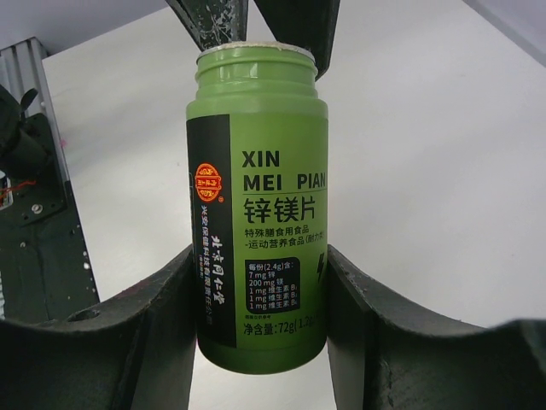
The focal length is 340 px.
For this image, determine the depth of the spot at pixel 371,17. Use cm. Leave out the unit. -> 56.9
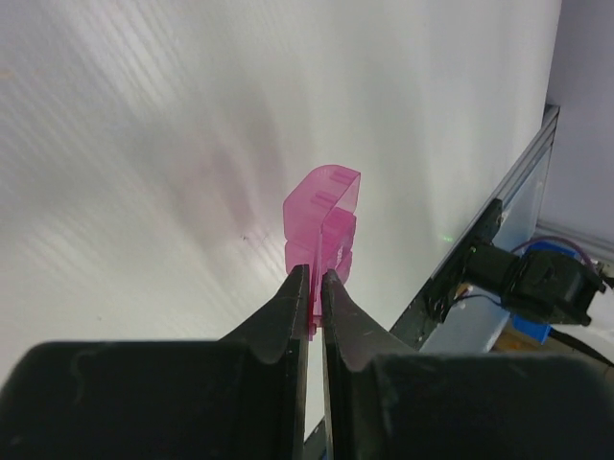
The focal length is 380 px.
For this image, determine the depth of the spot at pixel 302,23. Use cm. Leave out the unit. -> 20.2
